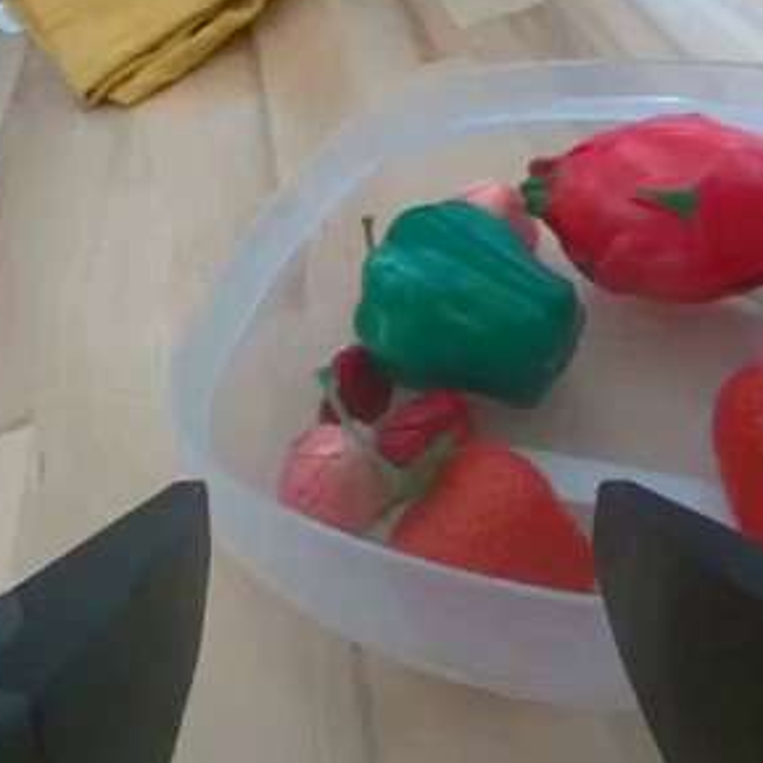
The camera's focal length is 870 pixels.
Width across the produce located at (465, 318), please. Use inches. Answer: 2.1 in.
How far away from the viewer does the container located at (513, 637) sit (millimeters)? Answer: 146 mm.
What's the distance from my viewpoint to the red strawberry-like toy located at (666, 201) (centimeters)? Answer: 20.8 cm.
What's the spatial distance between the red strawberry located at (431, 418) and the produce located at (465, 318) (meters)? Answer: 0.025 m.
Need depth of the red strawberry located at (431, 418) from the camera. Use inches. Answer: 7.7 in.
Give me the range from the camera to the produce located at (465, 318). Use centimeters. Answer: 20.0 cm.
